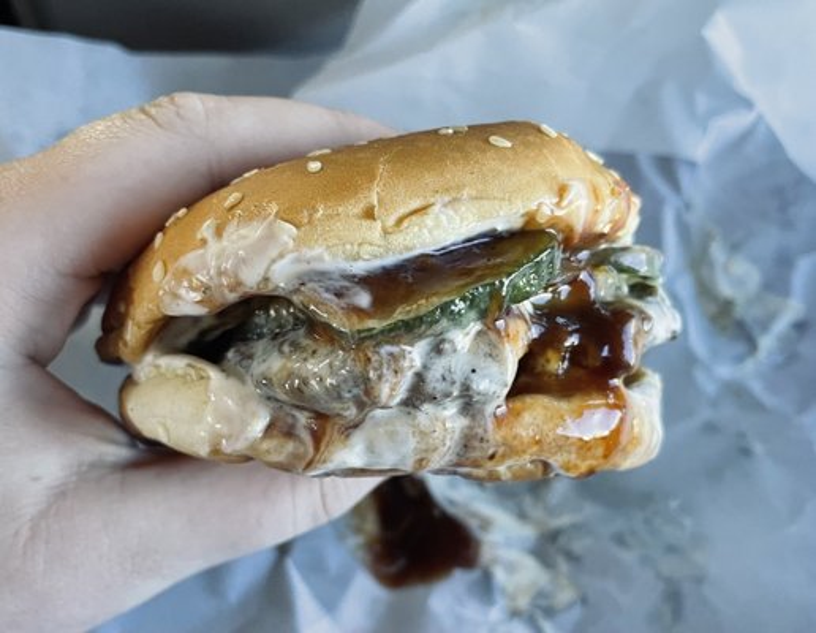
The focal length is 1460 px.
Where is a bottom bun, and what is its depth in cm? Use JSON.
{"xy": [396, 435], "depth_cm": 26.8}
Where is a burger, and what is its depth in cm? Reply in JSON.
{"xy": [402, 312], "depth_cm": 25.2}
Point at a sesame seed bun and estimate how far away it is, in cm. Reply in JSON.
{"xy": [374, 231], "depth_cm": 24.4}
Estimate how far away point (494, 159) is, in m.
0.251
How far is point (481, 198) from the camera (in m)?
0.247
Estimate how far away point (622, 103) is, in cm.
38.5
